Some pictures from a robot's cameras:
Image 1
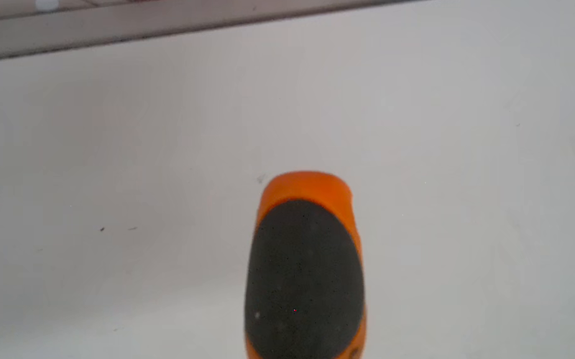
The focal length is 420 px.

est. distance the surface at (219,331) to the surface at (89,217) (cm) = 8
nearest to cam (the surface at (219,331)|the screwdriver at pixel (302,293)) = screwdriver at pixel (302,293)
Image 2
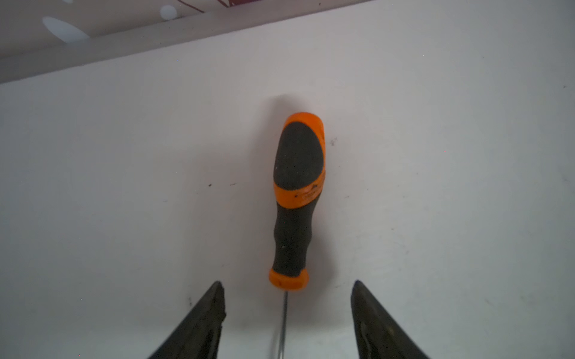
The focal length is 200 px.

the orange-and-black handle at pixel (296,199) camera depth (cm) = 10
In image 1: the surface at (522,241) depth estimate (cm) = 21
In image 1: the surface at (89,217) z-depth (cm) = 19
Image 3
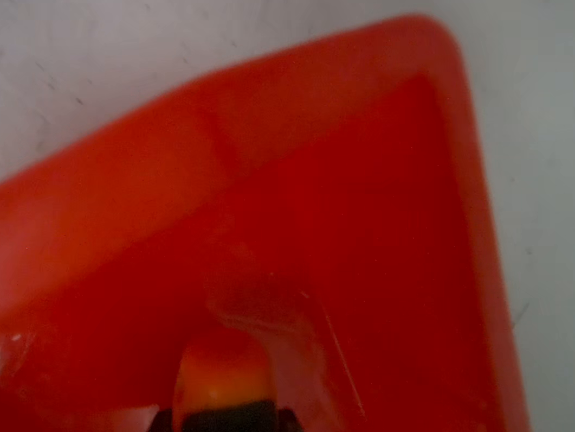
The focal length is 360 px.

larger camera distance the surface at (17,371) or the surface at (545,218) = surface at (545,218)
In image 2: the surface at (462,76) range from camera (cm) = 13
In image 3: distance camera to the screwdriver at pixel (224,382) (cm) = 7
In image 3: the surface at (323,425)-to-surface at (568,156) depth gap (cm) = 4
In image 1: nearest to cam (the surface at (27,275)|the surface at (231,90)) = surface at (27,275)
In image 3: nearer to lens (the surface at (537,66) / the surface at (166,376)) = surface at (166,376)
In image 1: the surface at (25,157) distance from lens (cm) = 20
